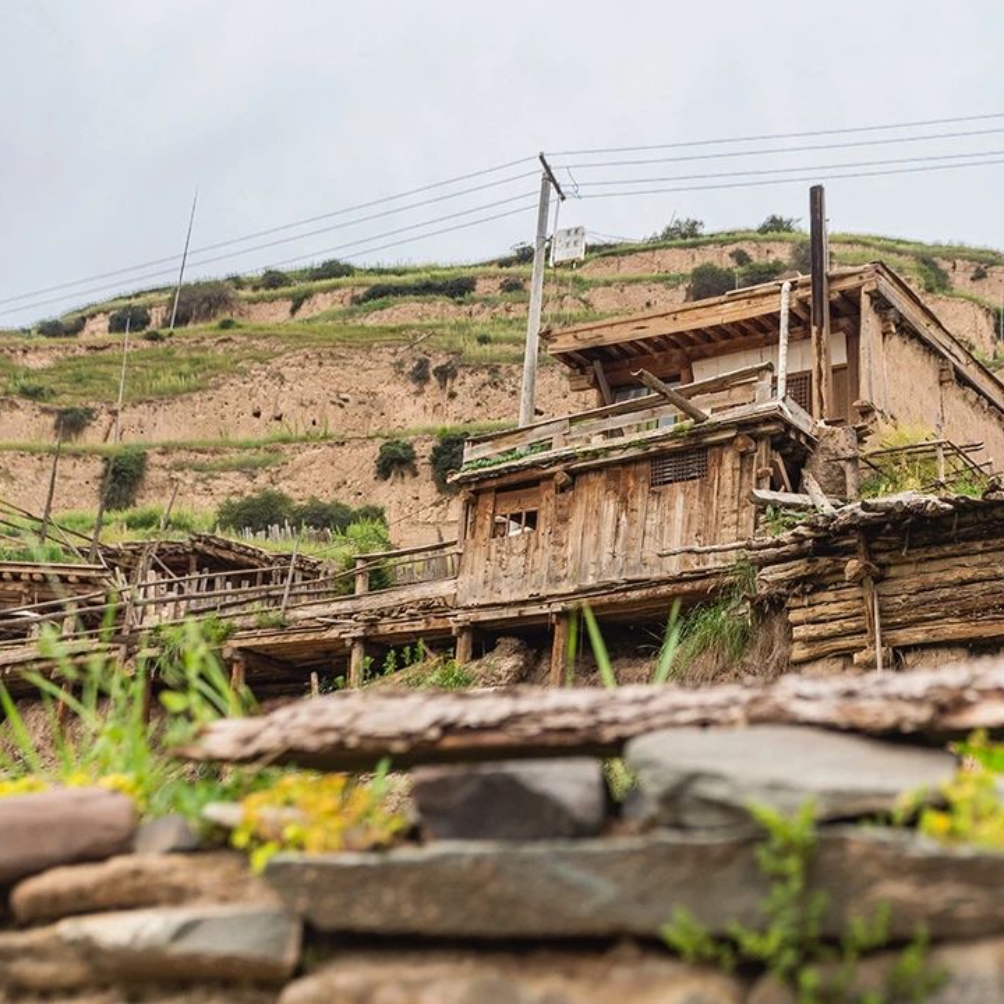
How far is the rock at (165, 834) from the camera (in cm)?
305.9
